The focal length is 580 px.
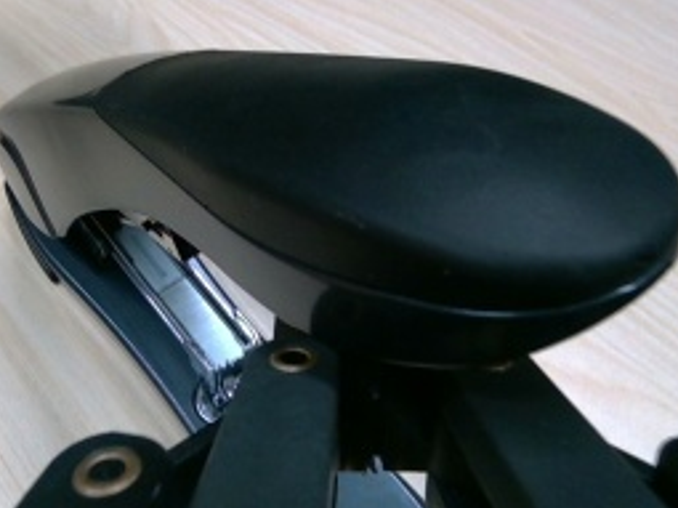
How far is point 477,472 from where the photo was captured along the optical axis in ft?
0.21

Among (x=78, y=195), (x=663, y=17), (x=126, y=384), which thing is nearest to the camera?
(x=78, y=195)

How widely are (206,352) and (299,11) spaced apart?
0.24 m

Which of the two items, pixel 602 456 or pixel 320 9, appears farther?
pixel 320 9

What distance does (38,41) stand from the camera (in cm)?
30.6

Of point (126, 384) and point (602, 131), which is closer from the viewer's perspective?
point (602, 131)

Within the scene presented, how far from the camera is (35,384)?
0.20 m

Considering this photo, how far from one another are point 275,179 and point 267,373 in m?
0.03

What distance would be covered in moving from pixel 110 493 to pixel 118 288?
6.46 inches

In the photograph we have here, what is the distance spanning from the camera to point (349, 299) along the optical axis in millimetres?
71

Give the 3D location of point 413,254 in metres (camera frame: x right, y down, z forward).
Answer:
(0.008, 0.000, 0.065)

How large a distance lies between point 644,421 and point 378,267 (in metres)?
0.20

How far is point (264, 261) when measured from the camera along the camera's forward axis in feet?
0.26

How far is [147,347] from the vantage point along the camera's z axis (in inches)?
7.83

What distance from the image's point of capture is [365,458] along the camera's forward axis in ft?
0.28

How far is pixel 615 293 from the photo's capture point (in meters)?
0.06

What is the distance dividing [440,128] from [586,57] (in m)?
0.33

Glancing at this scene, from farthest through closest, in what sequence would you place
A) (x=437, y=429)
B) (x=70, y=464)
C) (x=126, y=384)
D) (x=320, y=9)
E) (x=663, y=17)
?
(x=663, y=17), (x=320, y=9), (x=126, y=384), (x=437, y=429), (x=70, y=464)

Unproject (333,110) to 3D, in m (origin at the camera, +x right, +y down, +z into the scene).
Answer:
(-0.001, -0.020, 0.079)

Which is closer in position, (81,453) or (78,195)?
(81,453)

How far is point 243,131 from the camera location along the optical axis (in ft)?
0.27

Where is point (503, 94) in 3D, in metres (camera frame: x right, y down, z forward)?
(0.022, -0.021, 0.078)
